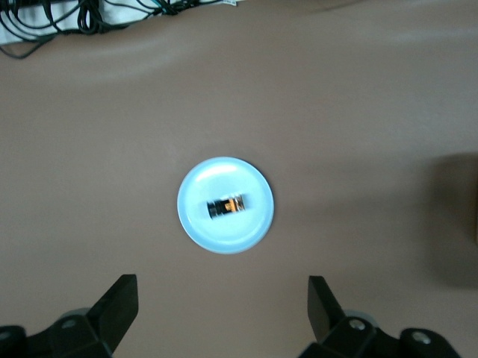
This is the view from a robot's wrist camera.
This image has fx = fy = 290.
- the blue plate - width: 0.186 m.
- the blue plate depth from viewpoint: 0.561 m.
